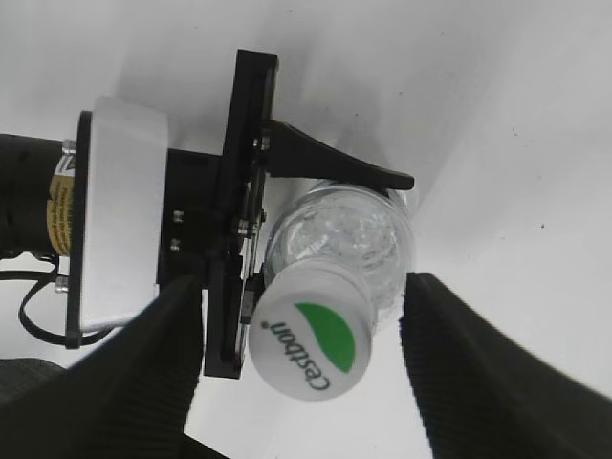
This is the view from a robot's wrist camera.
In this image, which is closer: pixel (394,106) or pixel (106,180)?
pixel (106,180)
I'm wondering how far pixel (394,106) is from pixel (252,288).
approx. 12.7 centimetres
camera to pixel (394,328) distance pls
approx. 28.7 centimetres
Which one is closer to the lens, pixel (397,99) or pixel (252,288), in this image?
pixel (252,288)
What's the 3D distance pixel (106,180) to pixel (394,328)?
approx. 20.6 centimetres
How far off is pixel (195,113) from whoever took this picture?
approx. 28.3 centimetres
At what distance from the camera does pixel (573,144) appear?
approx. 24.9 centimetres
